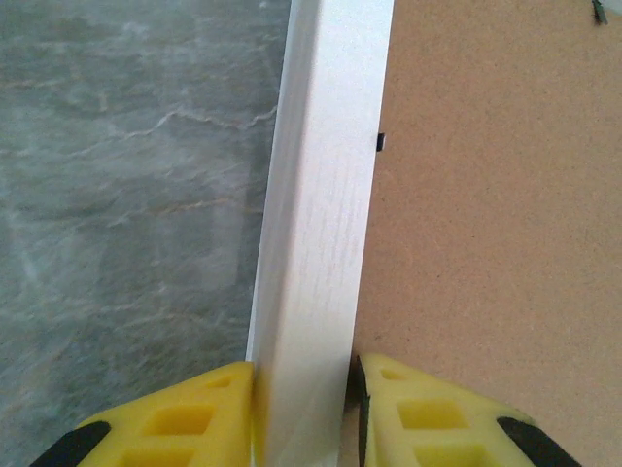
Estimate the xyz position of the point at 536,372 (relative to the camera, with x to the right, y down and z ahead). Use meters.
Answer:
(0.080, 0.048, 0.132)

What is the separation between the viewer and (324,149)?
0.086 meters

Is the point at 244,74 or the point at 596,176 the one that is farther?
the point at 596,176

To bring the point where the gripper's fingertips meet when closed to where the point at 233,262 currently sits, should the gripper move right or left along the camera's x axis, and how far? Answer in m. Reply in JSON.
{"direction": "left", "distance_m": 0.021}

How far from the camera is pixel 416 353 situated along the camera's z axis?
0.118 meters

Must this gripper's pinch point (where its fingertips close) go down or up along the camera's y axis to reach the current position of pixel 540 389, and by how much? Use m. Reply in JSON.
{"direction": "down", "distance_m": 0.020}

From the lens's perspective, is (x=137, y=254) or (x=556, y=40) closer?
(x=137, y=254)

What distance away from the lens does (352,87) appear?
88 millimetres

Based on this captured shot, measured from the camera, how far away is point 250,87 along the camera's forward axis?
10.2 cm

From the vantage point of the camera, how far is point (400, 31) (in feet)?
0.377

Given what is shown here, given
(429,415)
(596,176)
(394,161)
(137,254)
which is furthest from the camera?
(596,176)

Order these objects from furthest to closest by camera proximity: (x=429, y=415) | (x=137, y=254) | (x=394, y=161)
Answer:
(x=394, y=161), (x=137, y=254), (x=429, y=415)

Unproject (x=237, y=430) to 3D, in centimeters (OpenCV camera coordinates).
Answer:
(-1.1, 3.2, 6.2)

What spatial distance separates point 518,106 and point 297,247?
0.097 m

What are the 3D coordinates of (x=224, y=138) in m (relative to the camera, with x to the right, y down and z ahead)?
(-0.021, -0.025, 0.100)

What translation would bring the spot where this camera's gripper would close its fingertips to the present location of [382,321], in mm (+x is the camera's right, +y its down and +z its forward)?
(22, -9, 21)

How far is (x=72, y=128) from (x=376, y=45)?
0.074 m

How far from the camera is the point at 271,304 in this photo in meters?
0.087

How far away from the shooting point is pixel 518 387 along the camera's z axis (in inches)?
5.10

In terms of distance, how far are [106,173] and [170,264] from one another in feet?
0.086

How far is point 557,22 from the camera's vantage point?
0.426ft

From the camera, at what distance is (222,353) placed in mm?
102

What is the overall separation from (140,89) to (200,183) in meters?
0.026

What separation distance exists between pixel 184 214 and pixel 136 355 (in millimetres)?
37

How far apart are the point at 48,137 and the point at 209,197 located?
1.49 inches

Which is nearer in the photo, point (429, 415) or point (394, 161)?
point (429, 415)

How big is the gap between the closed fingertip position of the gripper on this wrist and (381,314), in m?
0.031
